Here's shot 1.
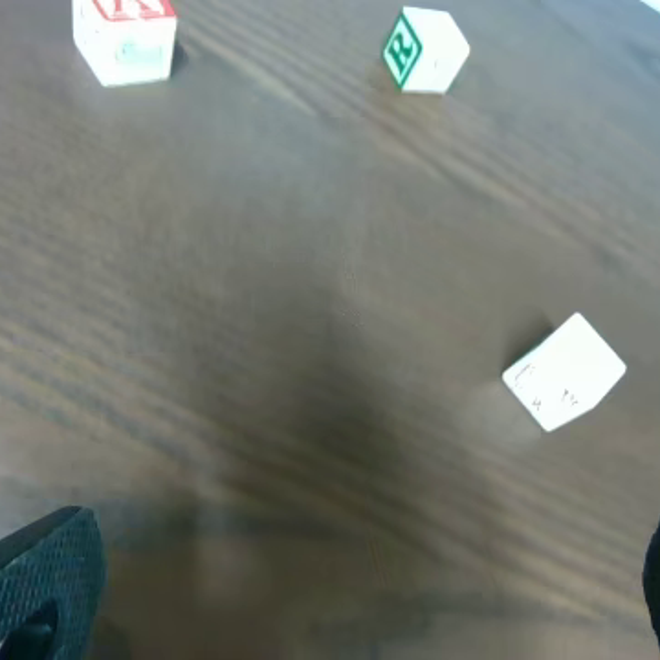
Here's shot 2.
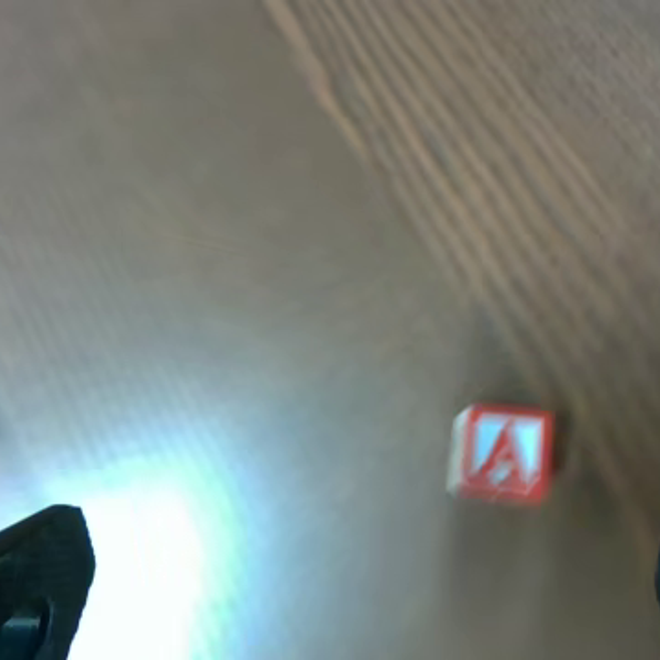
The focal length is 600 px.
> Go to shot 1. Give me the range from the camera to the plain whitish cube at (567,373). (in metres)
0.230 meters
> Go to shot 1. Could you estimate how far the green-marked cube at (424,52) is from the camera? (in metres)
0.301 meters
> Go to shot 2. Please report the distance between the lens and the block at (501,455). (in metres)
0.209 meters
